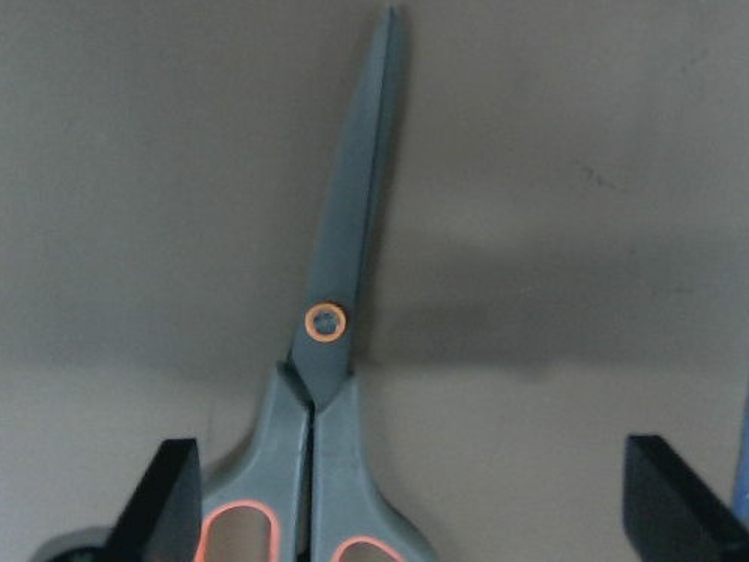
> which way does the scissors move in the image to get to the blade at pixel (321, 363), up or down?
up
> Quick one: left or right to back the gripper off from the scissors?
right
> With the gripper held still, would the blade need to move right to line up with it?
yes
> Is a 0.04 m forward movement of the gripper going to undershoot the scissors with the fingertips?
no
